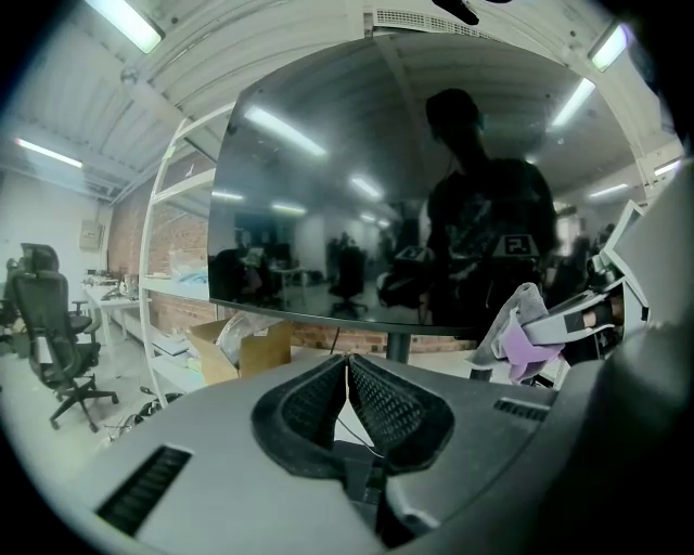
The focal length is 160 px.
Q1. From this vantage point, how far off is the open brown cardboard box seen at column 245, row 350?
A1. 47.1 cm

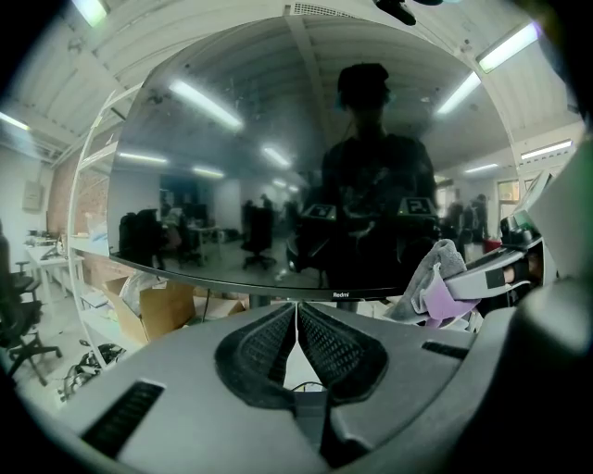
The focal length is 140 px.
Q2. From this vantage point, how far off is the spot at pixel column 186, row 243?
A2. 21.7 cm

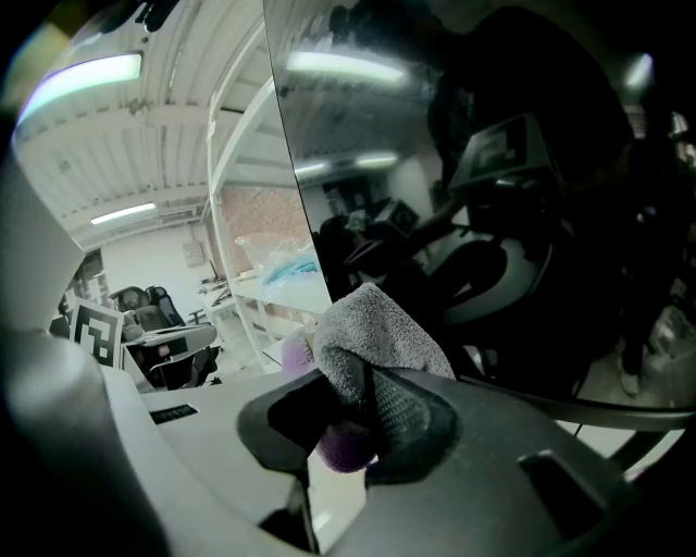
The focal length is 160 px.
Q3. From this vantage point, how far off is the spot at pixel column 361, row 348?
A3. 8.8 cm

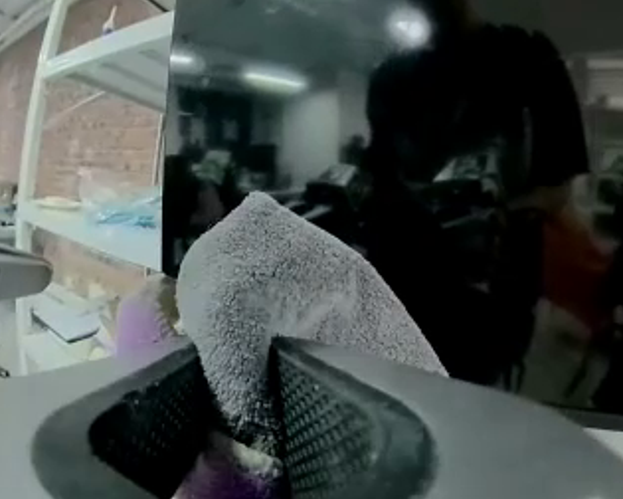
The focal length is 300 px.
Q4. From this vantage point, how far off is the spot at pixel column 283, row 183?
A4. 28.2 cm

